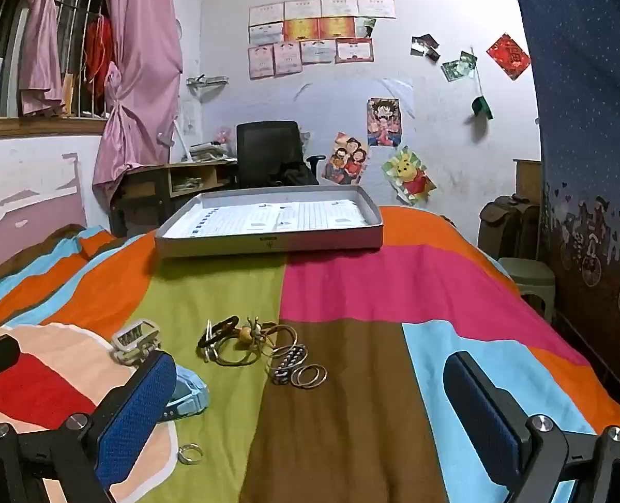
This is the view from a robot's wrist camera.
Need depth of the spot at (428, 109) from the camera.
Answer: Estimated at 207.5 centimeters.
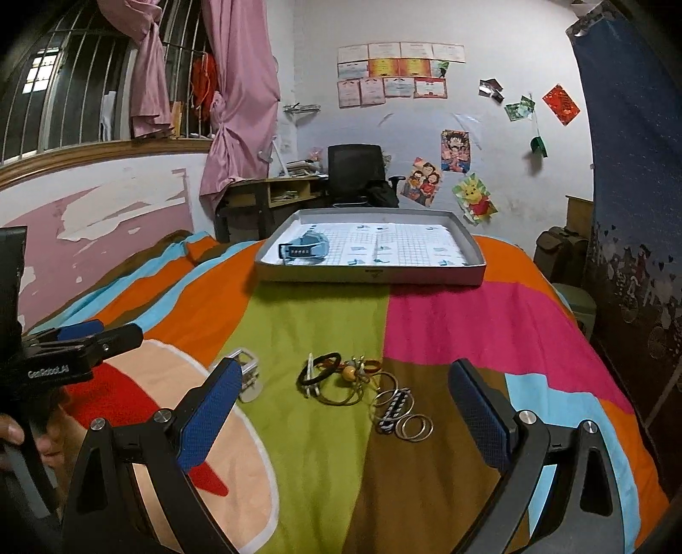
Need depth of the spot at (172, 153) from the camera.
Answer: Estimated at 96.0 centimeters.
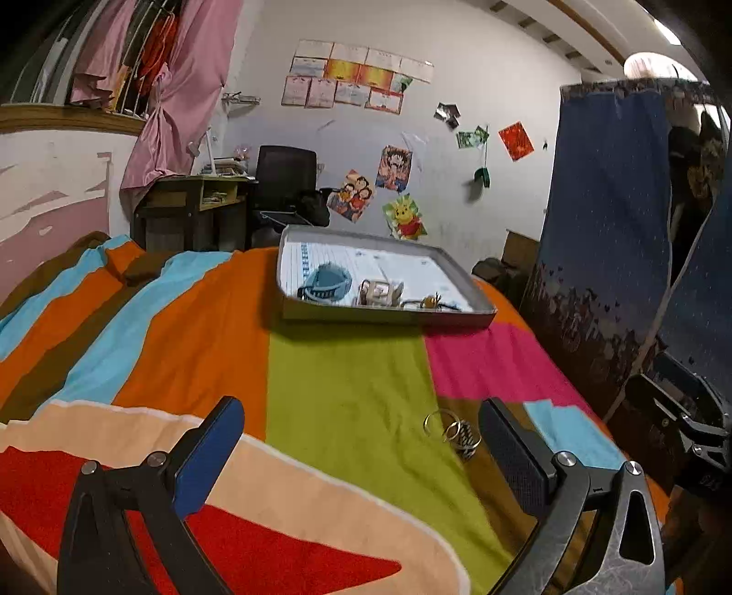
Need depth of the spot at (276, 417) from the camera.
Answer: Estimated at 27.6 centimeters.
